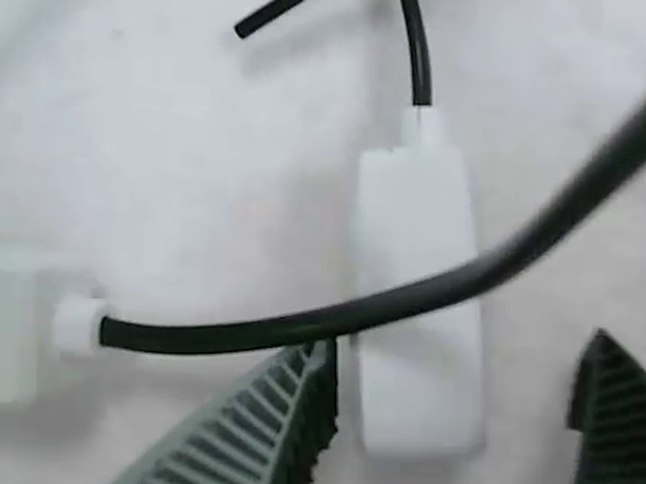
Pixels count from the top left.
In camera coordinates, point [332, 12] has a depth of 14.0cm.
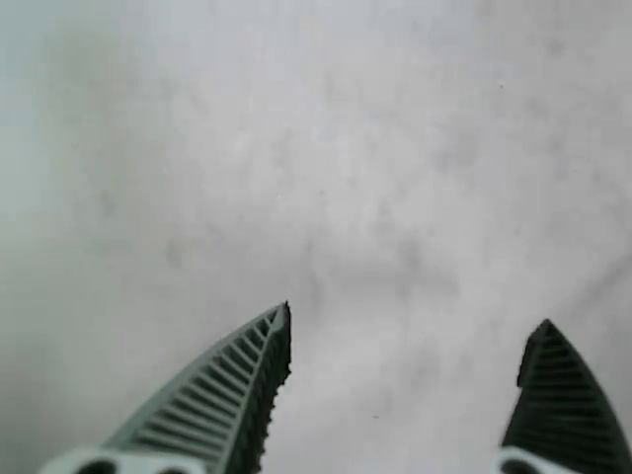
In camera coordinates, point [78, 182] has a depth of 16.9cm.
